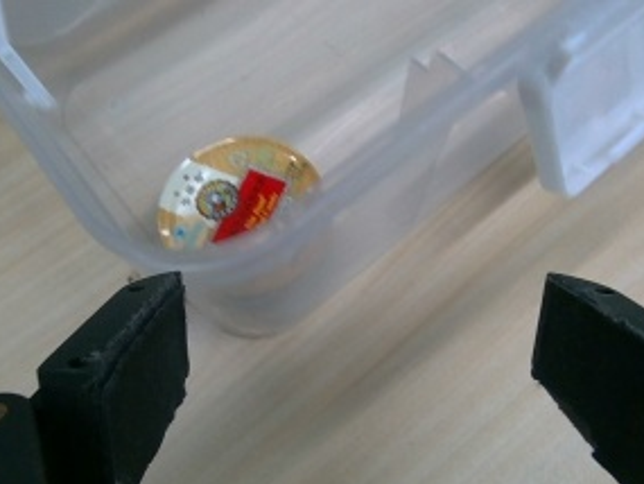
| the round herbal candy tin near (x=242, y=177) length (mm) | 67 |
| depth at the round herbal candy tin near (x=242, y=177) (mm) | 205 |
